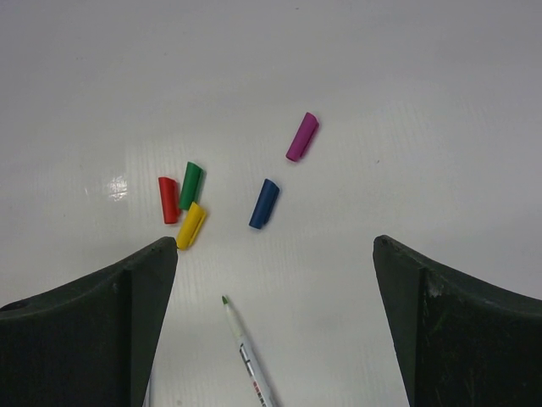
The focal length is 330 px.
When the yellow cap at <196, 214> is spotted after the purple cap at <309, 125> during a straight side-to-side glance across the photo, toward which side, right or left, is the glance moving? left
Would an arrow drawn from the gripper pointing away from the yellow cap at <196, 214> aim to the left or right? right
